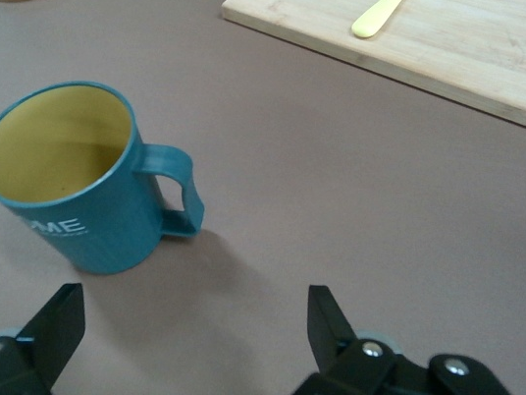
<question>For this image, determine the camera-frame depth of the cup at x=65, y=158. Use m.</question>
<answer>0.249 meters.</answer>
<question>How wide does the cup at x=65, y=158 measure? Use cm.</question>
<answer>7.5 centimeters.</answer>
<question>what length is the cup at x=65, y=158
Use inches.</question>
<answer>4.7 inches.</answer>
